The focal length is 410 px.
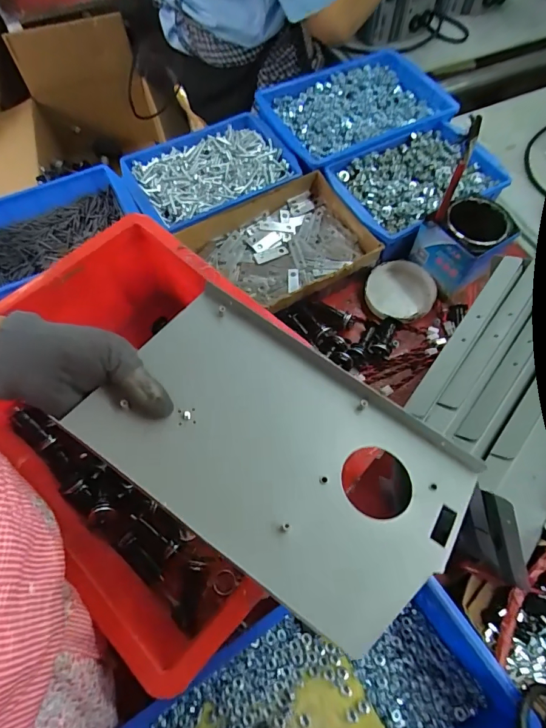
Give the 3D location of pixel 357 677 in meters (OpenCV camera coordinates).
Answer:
(0.082, 0.303, 0.399)

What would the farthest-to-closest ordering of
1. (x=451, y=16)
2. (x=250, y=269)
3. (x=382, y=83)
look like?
(x=451, y=16) → (x=382, y=83) → (x=250, y=269)

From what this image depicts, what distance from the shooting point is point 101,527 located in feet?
1.48

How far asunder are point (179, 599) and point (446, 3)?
1.36 metres

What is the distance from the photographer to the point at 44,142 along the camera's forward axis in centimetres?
142.6

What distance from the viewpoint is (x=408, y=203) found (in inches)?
24.89

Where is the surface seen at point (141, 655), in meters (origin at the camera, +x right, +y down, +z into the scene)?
(-0.099, 0.220, 0.312)

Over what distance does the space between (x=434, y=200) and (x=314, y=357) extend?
0.46 m

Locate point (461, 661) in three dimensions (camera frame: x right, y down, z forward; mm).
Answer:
(186, 292, 406)

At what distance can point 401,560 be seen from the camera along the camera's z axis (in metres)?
0.27

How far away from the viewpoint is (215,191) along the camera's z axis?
2.150 ft

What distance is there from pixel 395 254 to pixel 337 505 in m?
0.46

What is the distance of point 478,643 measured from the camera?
0.37m

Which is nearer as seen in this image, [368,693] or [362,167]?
[368,693]

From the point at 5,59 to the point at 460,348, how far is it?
1.45 m

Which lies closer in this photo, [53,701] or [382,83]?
[53,701]

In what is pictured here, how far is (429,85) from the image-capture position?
76.1 cm

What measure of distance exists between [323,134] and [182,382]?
0.57 m

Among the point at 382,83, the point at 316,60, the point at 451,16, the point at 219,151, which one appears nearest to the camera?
the point at 219,151

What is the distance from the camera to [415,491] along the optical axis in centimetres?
30.6

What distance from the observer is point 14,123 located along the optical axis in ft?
4.02

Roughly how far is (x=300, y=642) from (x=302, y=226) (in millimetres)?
562

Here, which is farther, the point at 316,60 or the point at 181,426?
the point at 316,60
